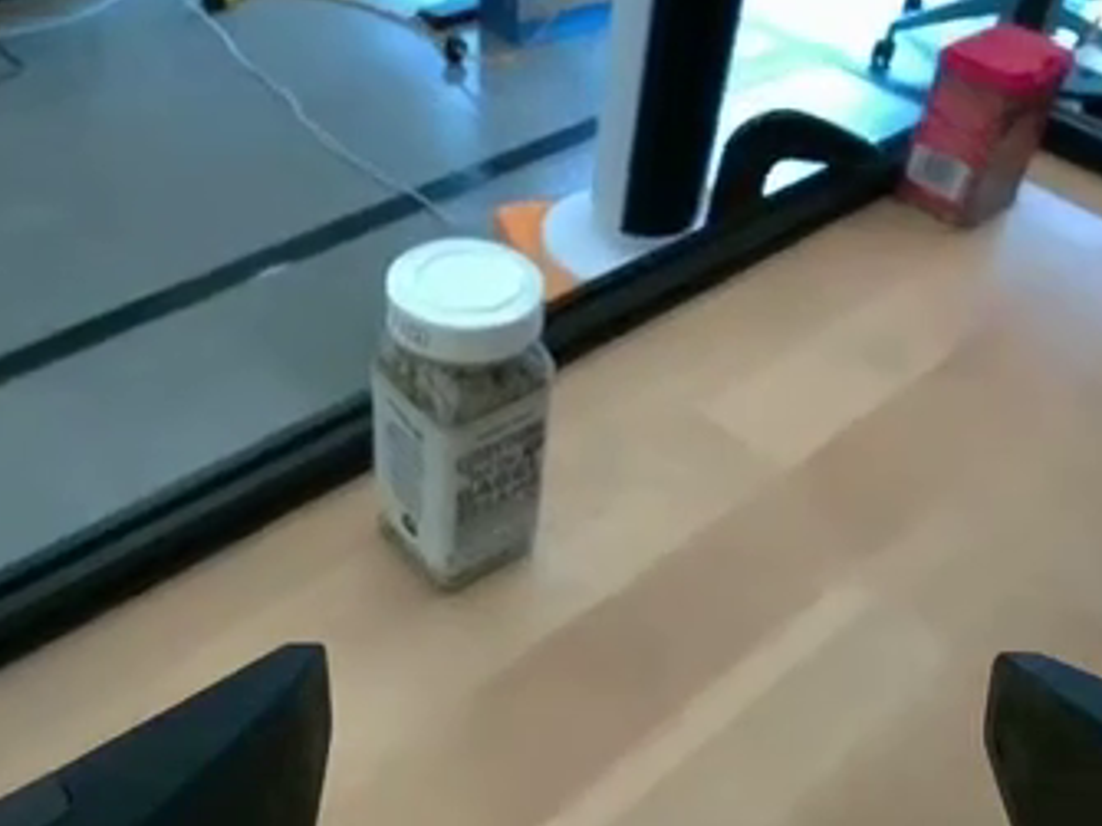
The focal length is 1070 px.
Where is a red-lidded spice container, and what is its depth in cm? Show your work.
Pixel: (1004, 70)
Edge pixels: (940, 214), (1020, 27)
Size in pixels = √((1020 - 940)² + (214 - 27)²) = 203 px
True size ≈ 9.6 cm
Distance = focal length · true size / size in pixels = 1070 · 9.6 / 203 = 50.6 cm
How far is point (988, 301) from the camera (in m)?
0.51
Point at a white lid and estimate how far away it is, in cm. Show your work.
Pixel: (465, 284)
Edge pixels: (389, 301), (541, 301)
Size in pixels = 541 - 389 = 152 px
True size ≈ 4.2 cm
Distance = focal length · true size / size in pixels = 1070 · 4.2 / 152 = 29.6 cm
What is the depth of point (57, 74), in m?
2.45
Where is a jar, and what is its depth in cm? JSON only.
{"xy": [465, 370], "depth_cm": 30.0}
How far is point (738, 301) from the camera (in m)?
0.49
